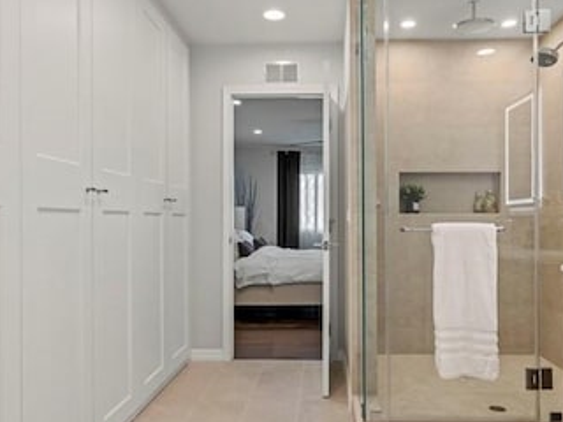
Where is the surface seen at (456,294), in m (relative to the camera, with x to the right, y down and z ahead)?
(0.90, 0.43, 2.65)

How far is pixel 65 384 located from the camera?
2.14 metres

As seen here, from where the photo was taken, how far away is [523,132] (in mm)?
2657

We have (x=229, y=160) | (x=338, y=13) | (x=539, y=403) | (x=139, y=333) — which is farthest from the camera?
(x=229, y=160)

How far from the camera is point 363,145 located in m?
2.72

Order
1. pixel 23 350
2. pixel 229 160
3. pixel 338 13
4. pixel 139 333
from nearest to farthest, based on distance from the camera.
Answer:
pixel 23 350, pixel 139 333, pixel 338 13, pixel 229 160

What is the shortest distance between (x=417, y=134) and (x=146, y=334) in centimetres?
190

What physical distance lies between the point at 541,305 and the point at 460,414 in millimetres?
686

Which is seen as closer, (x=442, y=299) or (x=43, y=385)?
(x=43, y=385)

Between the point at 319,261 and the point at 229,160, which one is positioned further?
the point at 319,261

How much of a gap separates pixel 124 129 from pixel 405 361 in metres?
1.88

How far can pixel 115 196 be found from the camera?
2.67 m

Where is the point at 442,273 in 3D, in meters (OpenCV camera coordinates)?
(0.83, 0.32, 2.66)

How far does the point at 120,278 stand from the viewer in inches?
108

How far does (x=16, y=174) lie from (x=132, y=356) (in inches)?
54.8

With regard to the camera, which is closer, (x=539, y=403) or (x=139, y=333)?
(x=539, y=403)

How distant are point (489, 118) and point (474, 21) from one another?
19.5 inches

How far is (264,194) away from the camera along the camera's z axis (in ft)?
29.5

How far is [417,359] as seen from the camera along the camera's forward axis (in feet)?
8.77

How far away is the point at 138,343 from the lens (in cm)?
297

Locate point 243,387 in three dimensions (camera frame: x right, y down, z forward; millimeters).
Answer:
(-240, 1167, 3486)

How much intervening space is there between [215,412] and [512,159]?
2138mm

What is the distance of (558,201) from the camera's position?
266 cm
